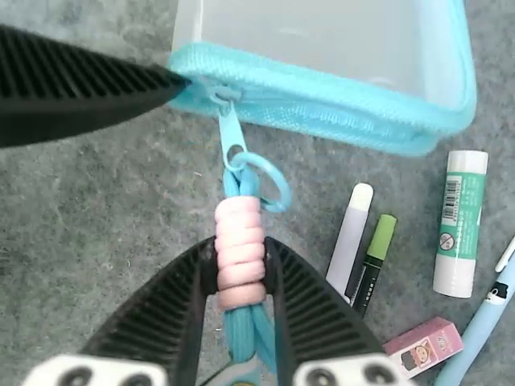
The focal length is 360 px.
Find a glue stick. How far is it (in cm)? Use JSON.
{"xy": [460, 221], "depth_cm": 20.1}
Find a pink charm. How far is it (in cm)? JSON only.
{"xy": [239, 260], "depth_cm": 11.8}
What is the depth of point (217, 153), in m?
0.204
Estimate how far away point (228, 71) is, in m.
0.128
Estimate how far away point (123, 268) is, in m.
0.199
